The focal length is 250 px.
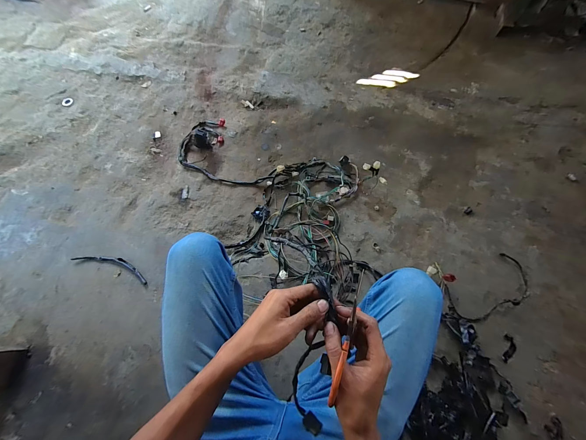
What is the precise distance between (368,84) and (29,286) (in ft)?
4.828

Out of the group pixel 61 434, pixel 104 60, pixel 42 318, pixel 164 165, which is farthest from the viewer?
pixel 104 60

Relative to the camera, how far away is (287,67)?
1164 mm

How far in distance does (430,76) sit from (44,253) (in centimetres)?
165.9

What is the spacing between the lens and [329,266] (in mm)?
812

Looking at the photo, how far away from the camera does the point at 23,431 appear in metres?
0.669

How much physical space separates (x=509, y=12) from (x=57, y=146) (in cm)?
208.1

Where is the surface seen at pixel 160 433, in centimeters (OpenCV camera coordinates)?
(-17.5, 28.2, 33.2)

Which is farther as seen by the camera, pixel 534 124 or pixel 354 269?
pixel 534 124

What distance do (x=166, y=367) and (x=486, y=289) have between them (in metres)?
0.888

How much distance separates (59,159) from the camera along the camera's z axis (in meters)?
1.010

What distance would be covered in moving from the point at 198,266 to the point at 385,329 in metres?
0.348

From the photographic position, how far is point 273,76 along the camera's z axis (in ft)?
3.745

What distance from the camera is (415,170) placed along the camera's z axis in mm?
961

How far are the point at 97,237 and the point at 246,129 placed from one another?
0.676 m

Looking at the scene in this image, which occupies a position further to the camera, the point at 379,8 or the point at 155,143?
the point at 379,8

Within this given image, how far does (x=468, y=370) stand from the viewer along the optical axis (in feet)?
2.271

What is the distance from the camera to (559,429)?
0.640m

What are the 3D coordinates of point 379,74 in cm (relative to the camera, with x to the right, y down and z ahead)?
(38.6, -65.0, 112.2)

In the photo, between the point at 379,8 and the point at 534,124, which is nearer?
the point at 534,124

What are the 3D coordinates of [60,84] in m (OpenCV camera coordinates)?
(-1.068, -0.623, 1.155)

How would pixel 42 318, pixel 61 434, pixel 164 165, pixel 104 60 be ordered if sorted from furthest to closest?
pixel 104 60, pixel 164 165, pixel 42 318, pixel 61 434

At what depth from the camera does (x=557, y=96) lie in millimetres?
1029
